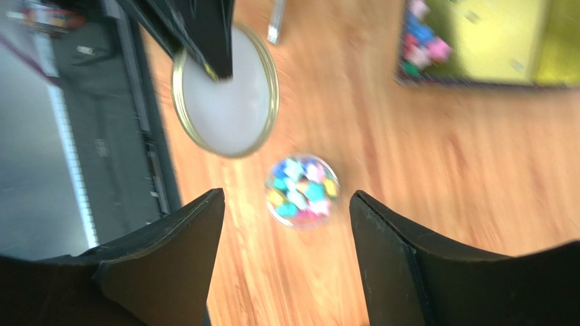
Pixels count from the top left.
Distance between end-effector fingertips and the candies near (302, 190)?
18.6 cm
